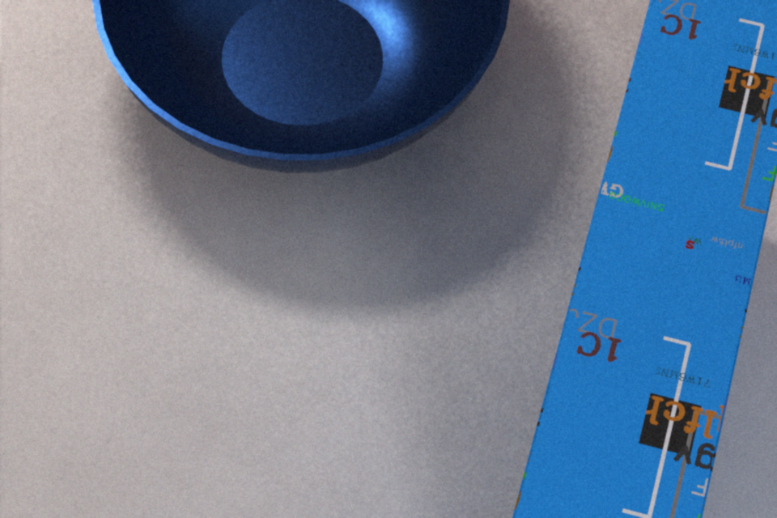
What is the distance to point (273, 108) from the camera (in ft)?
3.171

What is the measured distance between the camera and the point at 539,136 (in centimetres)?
96.8

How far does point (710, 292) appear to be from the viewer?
0.706 meters

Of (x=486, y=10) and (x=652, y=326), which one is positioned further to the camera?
(x=486, y=10)

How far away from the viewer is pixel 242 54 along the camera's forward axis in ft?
3.219

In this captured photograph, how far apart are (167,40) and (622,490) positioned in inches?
15.37

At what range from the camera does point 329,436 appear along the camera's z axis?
889 mm

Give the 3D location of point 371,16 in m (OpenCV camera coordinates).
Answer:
(-0.008, -0.114, 0.994)

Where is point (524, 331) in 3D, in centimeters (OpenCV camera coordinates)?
(5.9, 3.1, 91.7)

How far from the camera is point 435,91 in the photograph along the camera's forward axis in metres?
0.956

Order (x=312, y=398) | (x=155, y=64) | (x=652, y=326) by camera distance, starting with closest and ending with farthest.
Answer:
(x=652, y=326)
(x=312, y=398)
(x=155, y=64)

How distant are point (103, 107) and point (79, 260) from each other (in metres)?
0.081

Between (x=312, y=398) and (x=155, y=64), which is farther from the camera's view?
(x=155, y=64)

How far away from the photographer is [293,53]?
98.2cm

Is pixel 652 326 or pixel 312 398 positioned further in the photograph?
pixel 312 398

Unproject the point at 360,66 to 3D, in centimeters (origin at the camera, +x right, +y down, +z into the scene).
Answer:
(-1.3, -8.9, 98.0)

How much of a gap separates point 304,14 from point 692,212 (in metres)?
0.323

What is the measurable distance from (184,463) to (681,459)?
0.897 feet

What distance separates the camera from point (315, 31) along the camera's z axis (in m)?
0.989

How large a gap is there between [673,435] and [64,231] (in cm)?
35.4

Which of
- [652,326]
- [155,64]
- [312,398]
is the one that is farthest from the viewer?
[155,64]

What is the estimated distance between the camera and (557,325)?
3.014ft

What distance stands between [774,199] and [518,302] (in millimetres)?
130
